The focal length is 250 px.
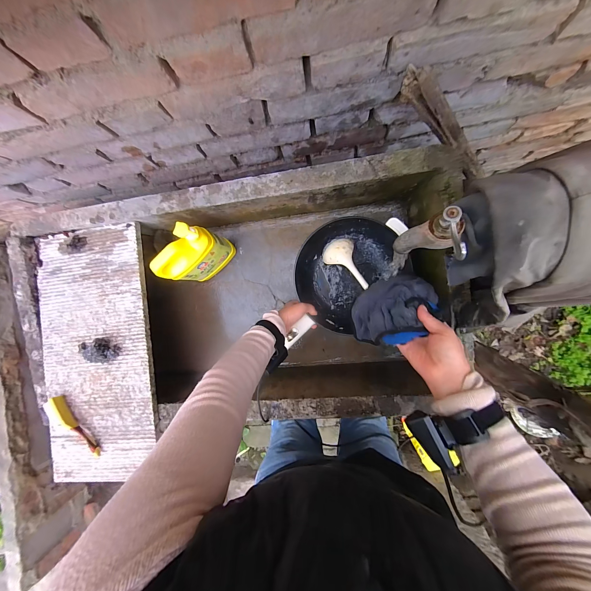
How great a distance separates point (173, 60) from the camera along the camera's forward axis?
347 mm

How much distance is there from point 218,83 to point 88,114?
23.0cm

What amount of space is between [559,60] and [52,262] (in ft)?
3.63

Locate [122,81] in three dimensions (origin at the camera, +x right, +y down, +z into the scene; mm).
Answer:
(-255, -315, 370)

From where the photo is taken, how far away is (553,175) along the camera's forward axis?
0.20 meters

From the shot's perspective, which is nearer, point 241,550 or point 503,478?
point 241,550

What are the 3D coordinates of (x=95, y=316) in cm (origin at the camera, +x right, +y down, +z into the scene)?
(-47.4, 4.9, 59.4)

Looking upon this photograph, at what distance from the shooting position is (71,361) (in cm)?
61.2

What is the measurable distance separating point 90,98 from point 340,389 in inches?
27.28

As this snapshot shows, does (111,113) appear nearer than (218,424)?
No

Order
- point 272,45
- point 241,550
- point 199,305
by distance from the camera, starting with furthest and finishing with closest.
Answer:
point 199,305 > point 272,45 > point 241,550

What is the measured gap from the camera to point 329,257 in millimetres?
618

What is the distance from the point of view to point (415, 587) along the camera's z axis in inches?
6.54

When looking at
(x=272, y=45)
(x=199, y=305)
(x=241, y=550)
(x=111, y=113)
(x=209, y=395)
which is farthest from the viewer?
(x=199, y=305)

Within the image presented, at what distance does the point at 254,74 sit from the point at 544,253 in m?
0.45

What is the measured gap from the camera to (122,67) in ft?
1.15

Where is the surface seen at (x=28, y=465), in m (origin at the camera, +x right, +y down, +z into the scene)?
(-0.964, 0.613, 0.905)

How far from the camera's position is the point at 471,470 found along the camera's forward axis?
31.4 centimetres

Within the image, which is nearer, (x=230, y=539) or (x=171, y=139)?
(x=230, y=539)

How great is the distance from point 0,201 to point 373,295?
40.04 inches

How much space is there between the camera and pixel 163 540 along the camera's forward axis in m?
0.15

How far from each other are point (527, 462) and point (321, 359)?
1.656 feet

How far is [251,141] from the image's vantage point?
54.5 centimetres
